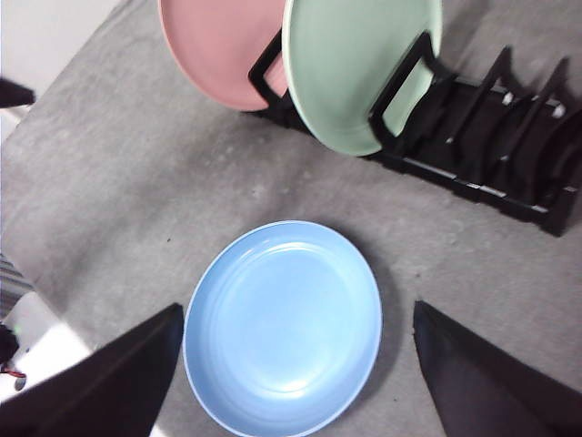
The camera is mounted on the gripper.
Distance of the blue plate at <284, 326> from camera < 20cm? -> No
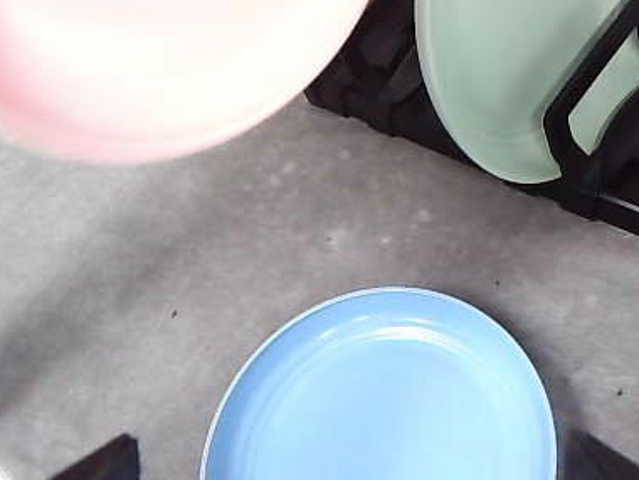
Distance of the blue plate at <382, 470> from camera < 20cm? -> No
